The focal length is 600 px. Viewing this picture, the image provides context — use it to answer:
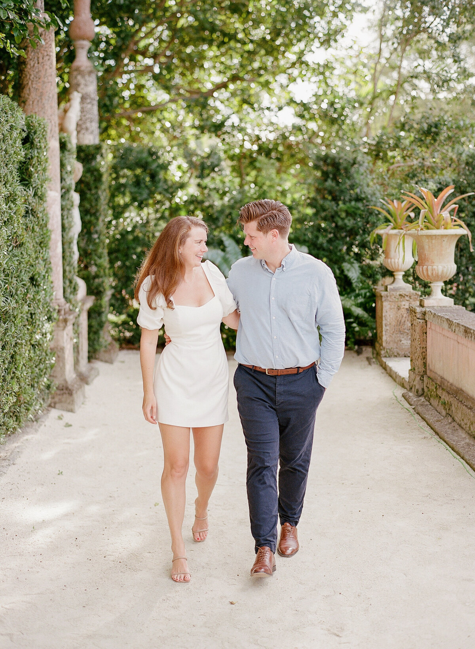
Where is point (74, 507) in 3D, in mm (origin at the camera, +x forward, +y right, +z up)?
(3965, -1071, -1202)

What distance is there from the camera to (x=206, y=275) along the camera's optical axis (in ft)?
10.00

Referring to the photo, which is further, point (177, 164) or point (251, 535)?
point (177, 164)

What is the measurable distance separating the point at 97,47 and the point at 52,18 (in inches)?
206

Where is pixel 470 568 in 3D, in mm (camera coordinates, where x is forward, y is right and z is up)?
(3055, 1180, -1233)

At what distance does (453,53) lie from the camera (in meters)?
11.4

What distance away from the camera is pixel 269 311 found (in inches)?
118

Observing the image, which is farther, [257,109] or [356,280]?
[257,109]

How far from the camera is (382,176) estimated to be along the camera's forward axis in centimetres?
1005

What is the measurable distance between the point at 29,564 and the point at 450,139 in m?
9.91

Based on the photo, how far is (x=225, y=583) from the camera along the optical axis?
2.98 meters

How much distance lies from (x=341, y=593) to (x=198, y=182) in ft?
26.9

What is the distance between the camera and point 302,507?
352 cm

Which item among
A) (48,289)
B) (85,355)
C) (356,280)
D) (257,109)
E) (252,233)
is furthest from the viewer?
(257,109)

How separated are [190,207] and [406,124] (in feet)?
14.1

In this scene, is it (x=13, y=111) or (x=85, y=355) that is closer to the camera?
(x=13, y=111)

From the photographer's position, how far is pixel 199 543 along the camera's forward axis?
3432mm

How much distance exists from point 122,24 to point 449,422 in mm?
8519

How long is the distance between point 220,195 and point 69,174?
3483 millimetres

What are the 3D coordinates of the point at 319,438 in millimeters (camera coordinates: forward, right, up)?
(5426, 739, -1022)

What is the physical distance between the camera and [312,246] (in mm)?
9781

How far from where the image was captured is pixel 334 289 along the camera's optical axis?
3008mm

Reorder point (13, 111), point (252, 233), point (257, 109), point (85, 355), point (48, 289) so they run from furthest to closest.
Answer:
point (257, 109), point (85, 355), point (48, 289), point (13, 111), point (252, 233)
